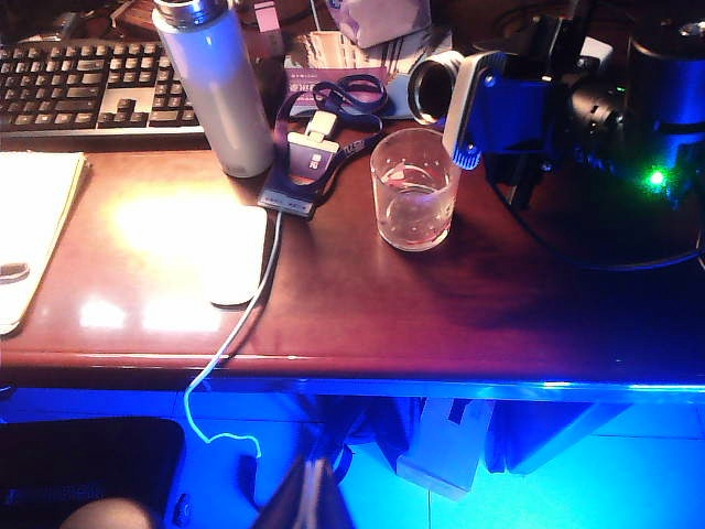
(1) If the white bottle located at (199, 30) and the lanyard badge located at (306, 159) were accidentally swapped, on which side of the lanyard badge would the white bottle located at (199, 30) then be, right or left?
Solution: Right
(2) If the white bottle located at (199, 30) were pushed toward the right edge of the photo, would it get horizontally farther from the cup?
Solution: No
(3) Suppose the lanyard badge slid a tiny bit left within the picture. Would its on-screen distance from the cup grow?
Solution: Yes
